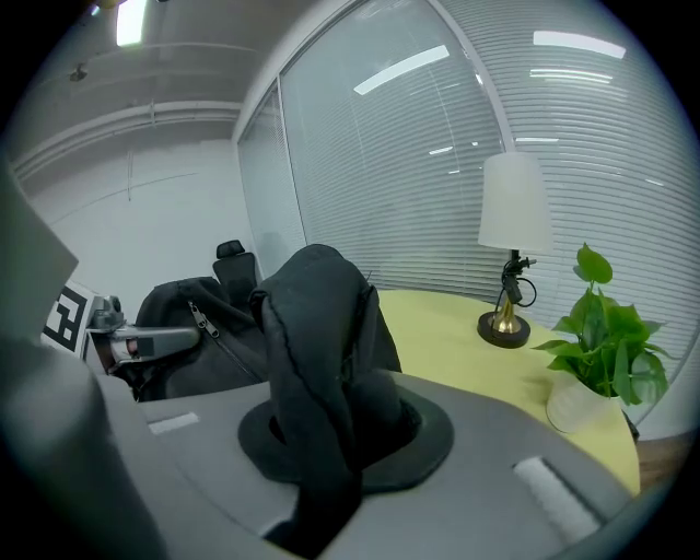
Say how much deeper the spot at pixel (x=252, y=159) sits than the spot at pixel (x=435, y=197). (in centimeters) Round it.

Roughly 77 cm

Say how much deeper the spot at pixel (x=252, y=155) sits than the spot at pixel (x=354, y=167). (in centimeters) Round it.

Roughly 60 cm

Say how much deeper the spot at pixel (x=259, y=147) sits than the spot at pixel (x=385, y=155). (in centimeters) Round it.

Roughly 57 cm

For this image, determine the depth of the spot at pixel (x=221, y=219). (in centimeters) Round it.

Roughly 160 cm

